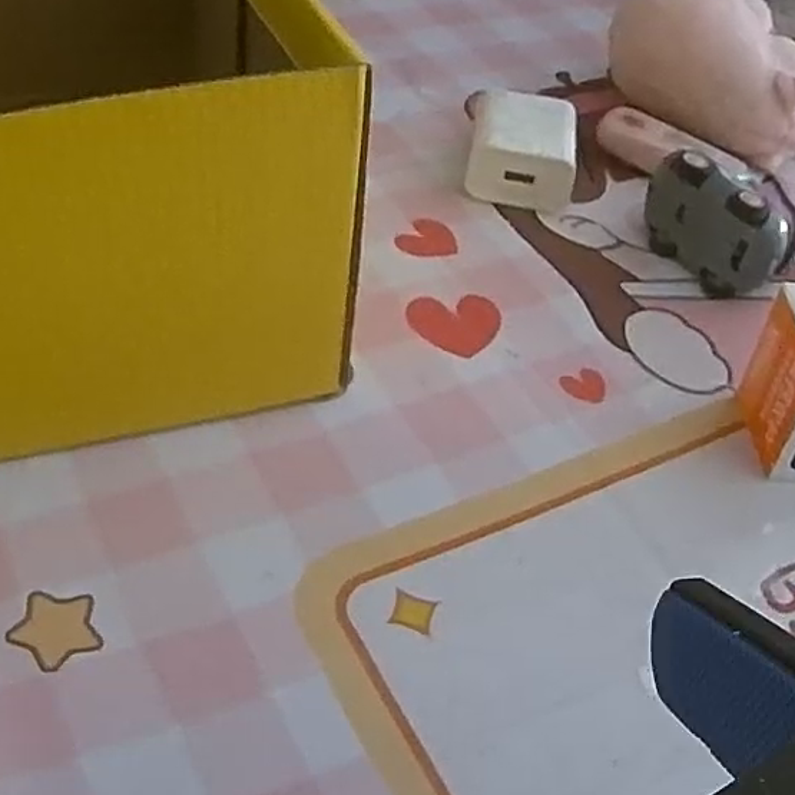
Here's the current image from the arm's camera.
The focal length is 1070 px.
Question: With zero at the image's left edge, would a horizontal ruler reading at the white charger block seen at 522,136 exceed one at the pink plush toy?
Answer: No.

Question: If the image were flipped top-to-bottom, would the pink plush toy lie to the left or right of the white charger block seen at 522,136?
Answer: Right.

